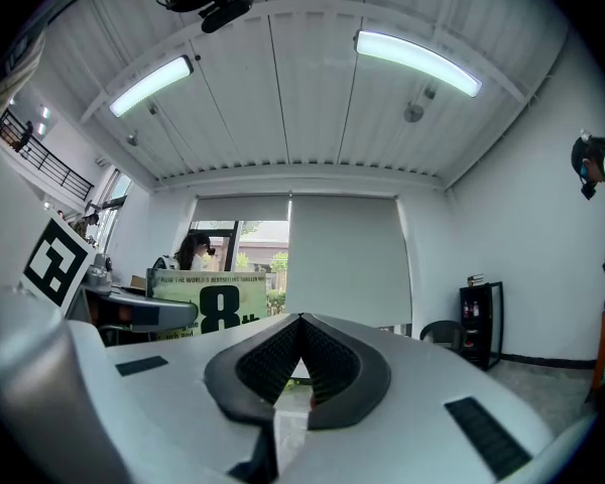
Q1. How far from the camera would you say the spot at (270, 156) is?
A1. From the lens, the spot at (270, 156) is about 203.6 cm away.

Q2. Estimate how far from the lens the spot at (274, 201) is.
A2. The spot at (274, 201) is at a depth of 232.8 cm.

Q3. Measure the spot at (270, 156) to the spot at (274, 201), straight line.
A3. The spot at (274, 201) lies at a distance from the spot at (270, 156) of about 67.9 cm.

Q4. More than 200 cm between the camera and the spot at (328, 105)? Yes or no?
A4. No.

